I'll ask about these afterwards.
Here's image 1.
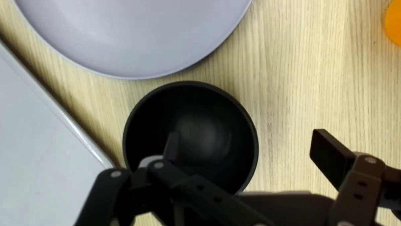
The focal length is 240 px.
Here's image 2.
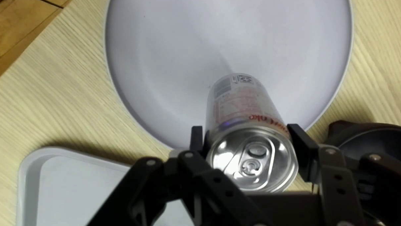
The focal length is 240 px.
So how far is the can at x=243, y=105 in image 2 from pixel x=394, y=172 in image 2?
8.2cm
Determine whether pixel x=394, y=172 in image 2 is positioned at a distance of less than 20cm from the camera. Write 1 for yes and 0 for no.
1
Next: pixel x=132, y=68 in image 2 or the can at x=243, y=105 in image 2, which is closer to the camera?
Should be the can at x=243, y=105 in image 2.
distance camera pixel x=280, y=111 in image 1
The depth is 25.7cm.
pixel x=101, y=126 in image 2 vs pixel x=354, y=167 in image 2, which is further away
I'd go with pixel x=101, y=126 in image 2.
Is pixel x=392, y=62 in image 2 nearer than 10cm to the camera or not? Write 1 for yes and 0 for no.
0
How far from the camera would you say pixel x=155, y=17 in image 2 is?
About 26.3cm.
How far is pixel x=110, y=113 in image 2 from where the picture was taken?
Roughly 30.2cm from the viewpoint.
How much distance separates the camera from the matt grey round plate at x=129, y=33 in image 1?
The depth is 25.4cm.
